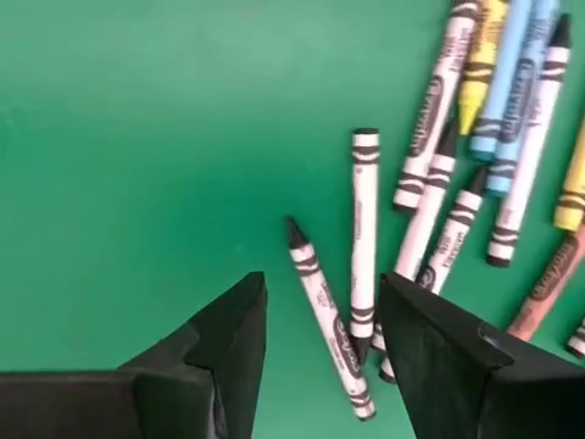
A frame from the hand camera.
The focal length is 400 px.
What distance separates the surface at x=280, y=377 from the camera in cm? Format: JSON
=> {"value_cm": 15.9}
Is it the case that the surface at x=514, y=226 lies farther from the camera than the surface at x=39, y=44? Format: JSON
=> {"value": true}
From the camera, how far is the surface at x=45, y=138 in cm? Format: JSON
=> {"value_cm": 13.0}
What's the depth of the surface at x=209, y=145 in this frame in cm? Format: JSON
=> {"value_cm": 13.4}
